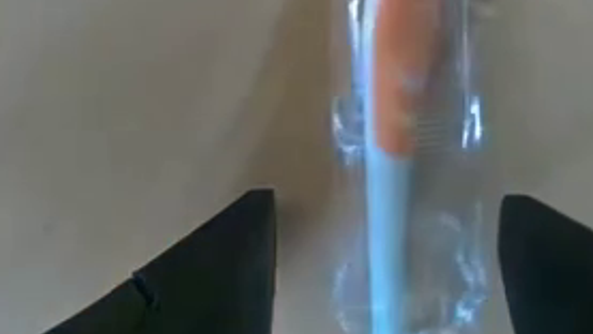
Tell me the distance from the viewpoint to the wrapped toothbrush at (403, 41).
Options: 218 mm | 109 mm
Answer: 109 mm
What's the distance to pixel (82, 219) from the camera position?
Options: 215 mm | 403 mm | 115 mm
Answer: 115 mm
Between pixel (82, 219) and the wrapped toothbrush at (403, 41), how far is it?
Options: 59 mm | 98 mm
Answer: 59 mm
Of the two, pixel (75, 18) and pixel (576, 168), which is closest to the camera?
Options: pixel (75, 18) | pixel (576, 168)
Answer: pixel (75, 18)
So how far away from us is pixel (482, 255) in this picture?
Options: 127 mm | 71 mm | 39 mm | 229 mm
Answer: 127 mm
